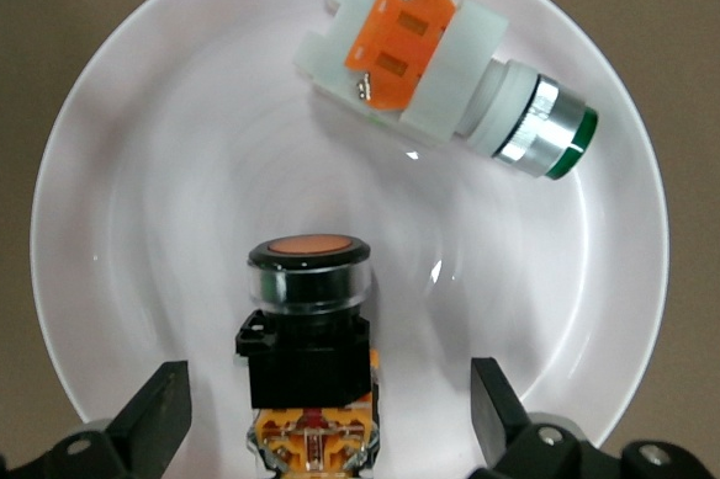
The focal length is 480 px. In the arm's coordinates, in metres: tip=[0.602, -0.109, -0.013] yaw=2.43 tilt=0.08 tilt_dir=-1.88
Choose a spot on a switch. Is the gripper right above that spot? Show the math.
Switch: pixel (331, 406)
Going straight down, the gripper lands at: (330, 367)
Error right in the picture ≈ 0.004 m
Error up in the picture ≈ 0.003 m
Picture right, in the arm's axes = (cos(yaw), sin(yaw)) = (cos(2.43), sin(2.43)) = (-0.757, 0.653)
Picture up, in the arm's axes = (-sin(yaw), cos(yaw)) = (-0.653, -0.757)
Move = error right × picture right + error up × picture up = 0.004 × (-0.757, 0.653) + 0.003 × (-0.653, -0.757) = (-0.005, 0.000) m
Goal = tip + move = (0.602, -0.109) + (-0.005, 0.000) = (0.597, -0.109) m
Length of the move = √((-0.005)² + 0.000²) = 0.005 m
Lined up (within 0.02 m)? 0.005 < 0.02, so yes
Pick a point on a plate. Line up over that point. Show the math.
Plate: pixel (151, 206)
Going straight down, the gripper lands at: (330, 367)
Error right in the picture ≈ -0.055 m
Error up in the picture ≈ 0.057 m
Picture right, in the arm's axes = (cos(yaw), sin(yaw)) = (cos(2.43), sin(2.43)) = (-0.757, 0.653)
Picture up, in the arm's axes = (-sin(yaw), cos(yaw)) = (-0.653, -0.757)
Move = error right × picture right + error up × picture up = -0.055 × (-0.757, 0.653) + 0.057 × (-0.653, -0.757) = (0.004, -0.079) m
Goal = tip + move = (0.602, -0.109) + (0.004, -0.079) = (0.606, -0.188) m
Length of the move = √(0.004² + (-0.079)²) = 0.079 m
Lined up already (within 0.02 m)? 0.079 ≥ 0.02, so no
